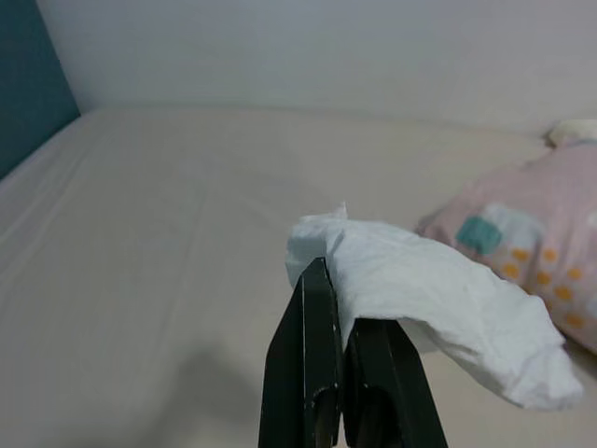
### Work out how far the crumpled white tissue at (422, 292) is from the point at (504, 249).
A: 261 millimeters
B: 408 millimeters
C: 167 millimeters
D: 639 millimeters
B

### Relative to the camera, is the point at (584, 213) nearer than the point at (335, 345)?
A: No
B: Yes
A

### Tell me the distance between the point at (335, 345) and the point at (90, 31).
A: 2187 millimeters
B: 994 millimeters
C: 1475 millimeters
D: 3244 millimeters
B

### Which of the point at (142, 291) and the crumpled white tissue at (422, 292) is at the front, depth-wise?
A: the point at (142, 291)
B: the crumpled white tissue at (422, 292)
B

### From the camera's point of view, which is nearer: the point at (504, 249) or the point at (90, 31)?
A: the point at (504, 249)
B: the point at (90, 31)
A

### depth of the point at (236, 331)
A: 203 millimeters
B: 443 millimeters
B

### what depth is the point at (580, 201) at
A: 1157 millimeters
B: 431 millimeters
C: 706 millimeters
B

